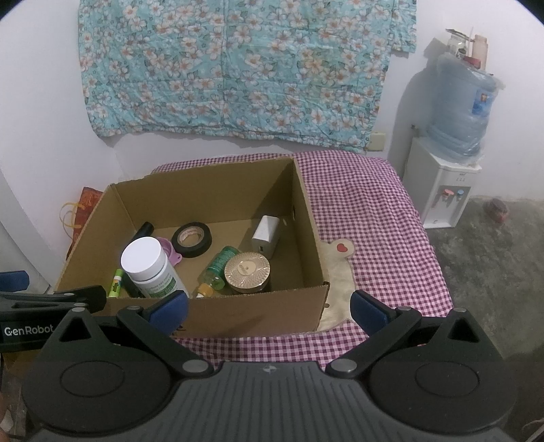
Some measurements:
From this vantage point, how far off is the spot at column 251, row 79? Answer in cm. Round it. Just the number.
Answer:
81
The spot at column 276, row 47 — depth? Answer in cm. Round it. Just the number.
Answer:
72
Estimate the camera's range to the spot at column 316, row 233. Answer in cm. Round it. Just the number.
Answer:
25
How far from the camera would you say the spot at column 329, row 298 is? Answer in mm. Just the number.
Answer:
319
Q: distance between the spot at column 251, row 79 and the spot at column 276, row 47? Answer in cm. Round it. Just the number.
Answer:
16
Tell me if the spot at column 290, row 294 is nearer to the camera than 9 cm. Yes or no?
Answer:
no
